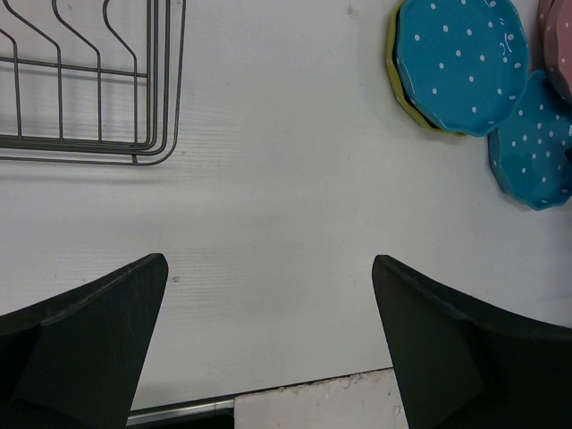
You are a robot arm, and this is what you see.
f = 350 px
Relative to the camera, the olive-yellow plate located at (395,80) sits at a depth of four hundred three millimetres.
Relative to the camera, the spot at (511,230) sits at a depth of five hundred nine millimetres.
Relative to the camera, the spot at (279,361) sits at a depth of four hundred eight millimetres.
